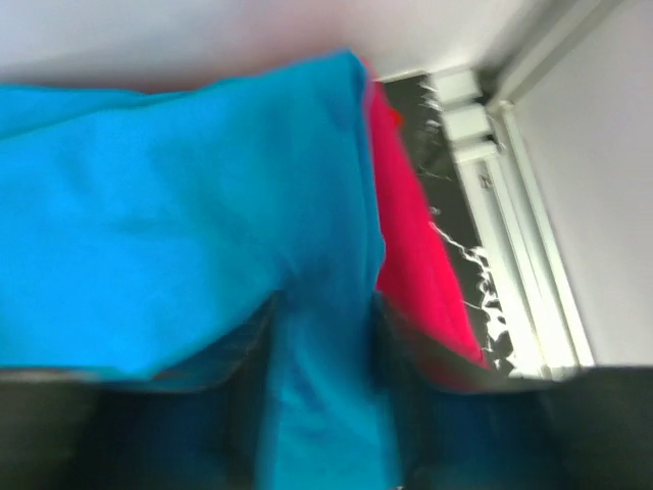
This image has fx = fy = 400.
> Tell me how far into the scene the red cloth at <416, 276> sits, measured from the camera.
19.6 centimetres
